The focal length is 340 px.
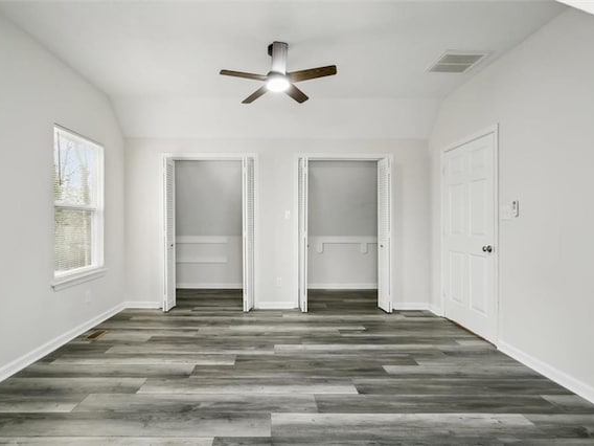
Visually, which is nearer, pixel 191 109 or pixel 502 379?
pixel 502 379

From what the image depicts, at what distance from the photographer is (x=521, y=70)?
3031 mm

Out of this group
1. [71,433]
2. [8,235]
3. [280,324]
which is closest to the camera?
[71,433]

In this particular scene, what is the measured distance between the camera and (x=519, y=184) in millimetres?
3030

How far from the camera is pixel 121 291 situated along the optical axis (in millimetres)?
4587

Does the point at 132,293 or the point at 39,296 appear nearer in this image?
the point at 39,296

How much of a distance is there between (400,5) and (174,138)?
3.33m

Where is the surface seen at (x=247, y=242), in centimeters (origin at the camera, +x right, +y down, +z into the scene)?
(-69, 27, 459)

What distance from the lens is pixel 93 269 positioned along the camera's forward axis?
12.8 ft

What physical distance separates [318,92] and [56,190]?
3.07m

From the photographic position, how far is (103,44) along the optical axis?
2.99 meters

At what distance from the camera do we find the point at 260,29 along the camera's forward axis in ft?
9.05

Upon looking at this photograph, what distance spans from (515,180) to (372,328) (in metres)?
2.10

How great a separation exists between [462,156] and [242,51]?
2.68 meters

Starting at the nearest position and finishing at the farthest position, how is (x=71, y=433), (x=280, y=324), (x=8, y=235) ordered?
(x=71, y=433)
(x=8, y=235)
(x=280, y=324)

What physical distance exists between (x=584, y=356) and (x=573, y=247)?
760 millimetres

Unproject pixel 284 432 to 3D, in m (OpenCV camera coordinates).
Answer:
(-0.07, 1.22, 1.95)

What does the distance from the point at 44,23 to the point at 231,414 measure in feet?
10.9

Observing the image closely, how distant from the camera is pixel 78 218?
3.74m

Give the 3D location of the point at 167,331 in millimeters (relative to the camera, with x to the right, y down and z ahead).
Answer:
(-1444, 1208, 3718)

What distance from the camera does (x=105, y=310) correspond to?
4.14 metres

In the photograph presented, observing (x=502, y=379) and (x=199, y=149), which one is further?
(x=199, y=149)

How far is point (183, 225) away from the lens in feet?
20.0
